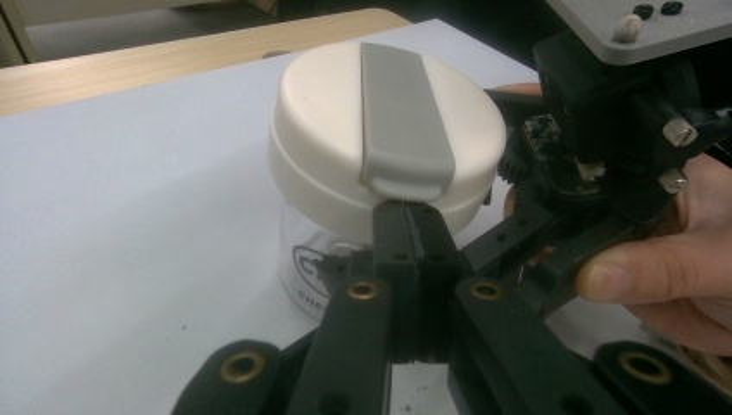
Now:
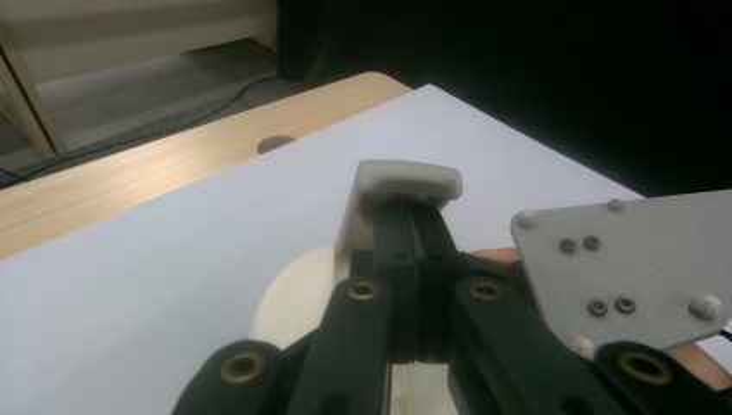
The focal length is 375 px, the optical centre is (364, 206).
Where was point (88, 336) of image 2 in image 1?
[89, 186]
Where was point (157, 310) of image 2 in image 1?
[159, 172]
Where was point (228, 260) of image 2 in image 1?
[230, 139]
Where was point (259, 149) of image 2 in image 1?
[264, 56]
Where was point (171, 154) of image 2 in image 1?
[171, 57]
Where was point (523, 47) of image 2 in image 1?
out of view
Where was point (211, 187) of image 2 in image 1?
[213, 80]
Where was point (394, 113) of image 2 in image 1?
[397, 38]
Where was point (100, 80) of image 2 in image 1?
[91, 33]
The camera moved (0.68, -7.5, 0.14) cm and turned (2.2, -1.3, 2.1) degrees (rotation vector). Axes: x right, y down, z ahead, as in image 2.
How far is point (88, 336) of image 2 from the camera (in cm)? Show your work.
Same point in image 1: (89, 186)
Lens distortion: small
With the camera's turn undone = (89, 186) rotated by (-2.2, 1.3, -2.1) degrees = (102, 210)
Shift in y = 210 - 336 = -126 px
Pixels from centre = 210 - 206 = 4 px
Depth = (focal length * move down - pixels from centre * move ahead) / shift = (375 * (-7.5) - 4 * 0.14) / (-126) = (-2812.5 - 0.56) / (-126) = -2813.06 / (-126) = 22.3 cm
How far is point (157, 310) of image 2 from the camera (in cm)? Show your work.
Same point in image 1: (159, 172)
Lens distortion: small
With the camera's turn undone = (159, 172) rotated by (-2.2, 1.3, -2.1) degrees = (170, 194)
Shift in y = 194 - 310 = -116 px
Pixels from centre = 194 - 206 = -12 px
Depth = (focal length * move down - pixels from centre * move ahead) / shift = (375 * (-7.5) - (-12) * 0.14) / (-116) = (-2812.5 - (-1.68)) / (-116) = -2810.82 / (-116) = 24.2 cm
